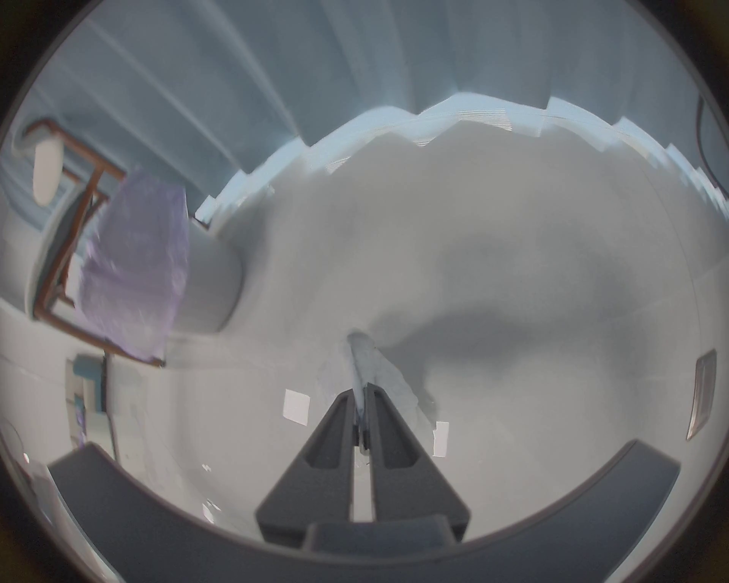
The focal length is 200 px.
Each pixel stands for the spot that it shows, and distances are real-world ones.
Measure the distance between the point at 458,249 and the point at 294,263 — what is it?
21.6 centimetres

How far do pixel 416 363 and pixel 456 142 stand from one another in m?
0.32

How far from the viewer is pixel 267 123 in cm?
33.4

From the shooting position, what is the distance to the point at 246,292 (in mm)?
301

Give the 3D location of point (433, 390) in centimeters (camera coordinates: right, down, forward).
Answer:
(6.2, 8.8, 15.9)

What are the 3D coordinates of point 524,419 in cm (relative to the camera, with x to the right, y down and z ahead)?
(13.8, 11.0, 12.0)

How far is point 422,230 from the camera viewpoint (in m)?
0.22

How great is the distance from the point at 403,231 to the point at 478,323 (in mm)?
131

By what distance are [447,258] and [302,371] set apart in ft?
0.67

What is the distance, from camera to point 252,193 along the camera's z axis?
42.0 cm

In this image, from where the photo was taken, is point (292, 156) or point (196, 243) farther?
point (292, 156)

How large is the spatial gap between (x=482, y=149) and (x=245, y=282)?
433 millimetres

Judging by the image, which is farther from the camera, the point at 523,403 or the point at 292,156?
the point at 292,156

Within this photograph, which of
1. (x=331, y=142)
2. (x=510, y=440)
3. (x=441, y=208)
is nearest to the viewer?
(x=510, y=440)

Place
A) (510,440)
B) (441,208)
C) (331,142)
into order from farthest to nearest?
(331,142)
(441,208)
(510,440)

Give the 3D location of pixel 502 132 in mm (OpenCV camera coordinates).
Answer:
(222, -256, 220)

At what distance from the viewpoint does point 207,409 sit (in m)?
0.25

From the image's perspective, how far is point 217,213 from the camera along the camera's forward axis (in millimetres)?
470

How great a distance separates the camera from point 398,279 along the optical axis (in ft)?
0.68

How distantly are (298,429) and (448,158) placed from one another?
1.322 feet

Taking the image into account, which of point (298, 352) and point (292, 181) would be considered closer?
point (298, 352)

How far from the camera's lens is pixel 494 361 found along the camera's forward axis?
14.8 cm

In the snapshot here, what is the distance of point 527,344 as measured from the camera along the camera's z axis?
14.1cm
